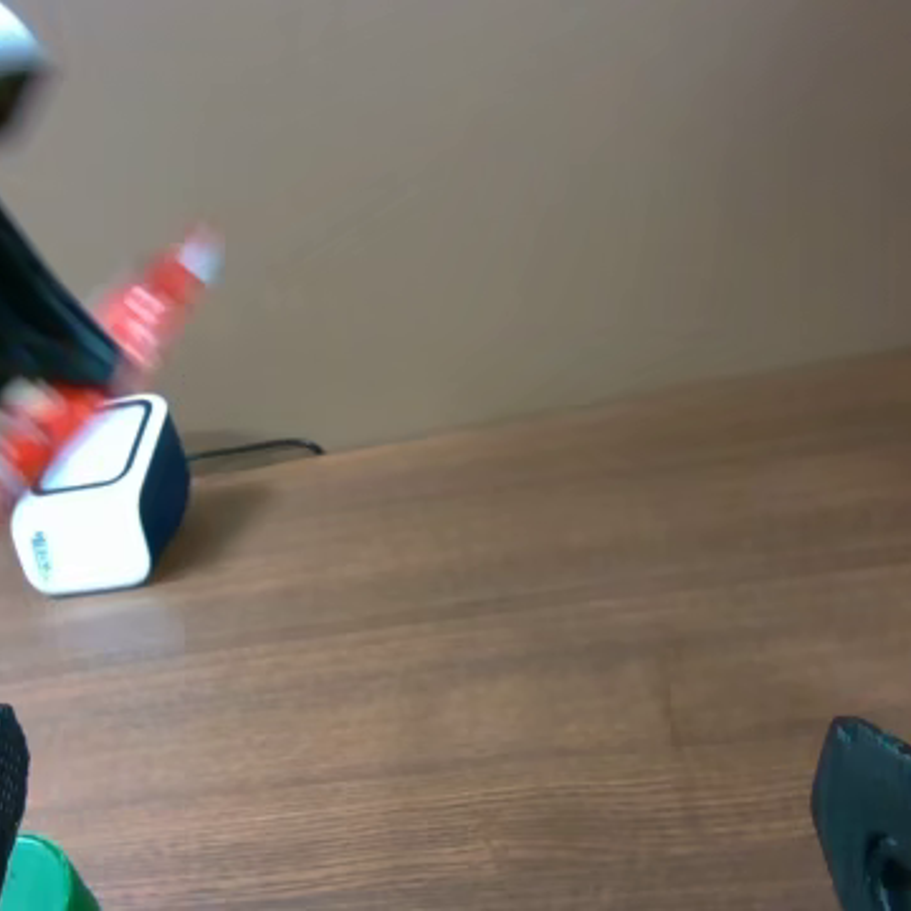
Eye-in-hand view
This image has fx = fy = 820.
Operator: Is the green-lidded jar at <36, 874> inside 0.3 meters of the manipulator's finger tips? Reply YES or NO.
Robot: YES
